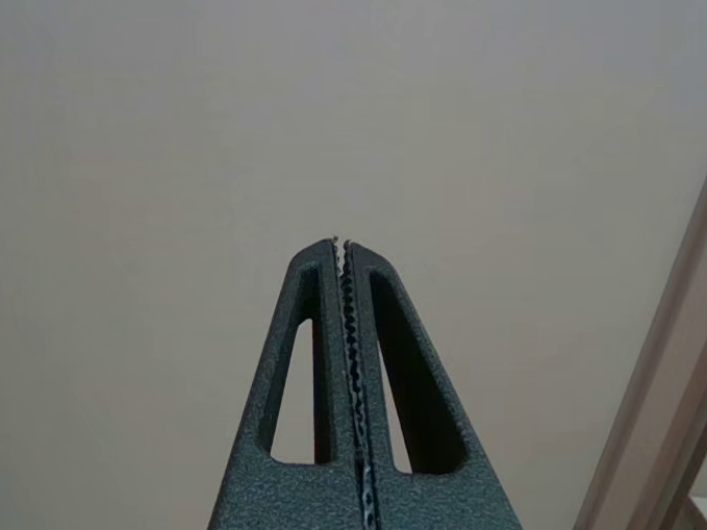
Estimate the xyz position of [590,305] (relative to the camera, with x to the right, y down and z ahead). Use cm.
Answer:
(19.3, 3.4, 57.5)

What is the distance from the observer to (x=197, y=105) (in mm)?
494

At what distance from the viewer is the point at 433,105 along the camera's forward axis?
506 mm

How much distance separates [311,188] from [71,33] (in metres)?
0.209

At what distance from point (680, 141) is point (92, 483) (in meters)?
0.587

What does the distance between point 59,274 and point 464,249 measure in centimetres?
33.4

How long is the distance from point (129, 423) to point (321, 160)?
0.986ft

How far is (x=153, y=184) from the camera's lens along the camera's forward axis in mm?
514

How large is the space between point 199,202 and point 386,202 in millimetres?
147

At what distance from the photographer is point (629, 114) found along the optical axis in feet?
1.698

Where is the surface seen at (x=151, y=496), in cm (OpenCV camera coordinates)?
(-19.8, 22.7, 62.9)

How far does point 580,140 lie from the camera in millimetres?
522

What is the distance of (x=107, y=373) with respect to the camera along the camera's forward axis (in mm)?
574

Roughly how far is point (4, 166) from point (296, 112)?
232 mm

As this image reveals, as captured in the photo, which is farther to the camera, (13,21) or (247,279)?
(247,279)

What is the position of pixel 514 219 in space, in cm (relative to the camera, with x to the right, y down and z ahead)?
(12.3, -3.5, 54.3)

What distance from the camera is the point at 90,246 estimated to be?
0.529 meters

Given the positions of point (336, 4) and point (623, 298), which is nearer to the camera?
point (336, 4)

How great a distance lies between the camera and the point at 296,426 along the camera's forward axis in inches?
23.63

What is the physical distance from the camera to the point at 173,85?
1.600 feet

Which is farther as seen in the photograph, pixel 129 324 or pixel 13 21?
pixel 129 324
